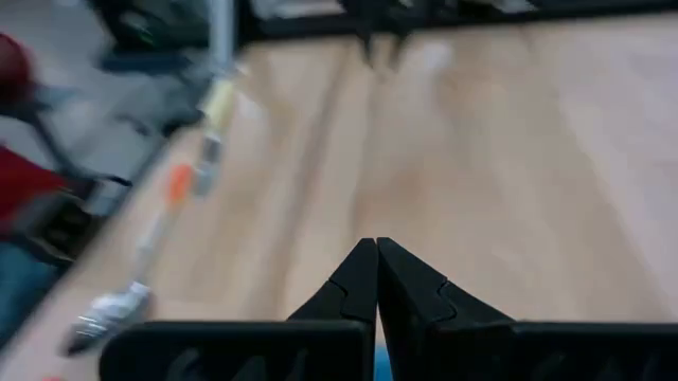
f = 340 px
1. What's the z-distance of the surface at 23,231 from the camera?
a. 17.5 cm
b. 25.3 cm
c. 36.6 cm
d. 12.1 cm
b
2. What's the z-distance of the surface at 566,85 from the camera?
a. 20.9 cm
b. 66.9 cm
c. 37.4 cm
c
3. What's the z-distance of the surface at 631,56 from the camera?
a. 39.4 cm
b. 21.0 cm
a
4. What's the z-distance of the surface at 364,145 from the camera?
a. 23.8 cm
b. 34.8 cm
b
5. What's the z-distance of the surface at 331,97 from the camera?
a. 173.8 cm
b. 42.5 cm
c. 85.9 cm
b
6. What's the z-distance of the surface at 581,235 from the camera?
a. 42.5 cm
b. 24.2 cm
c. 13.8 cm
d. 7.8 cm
b
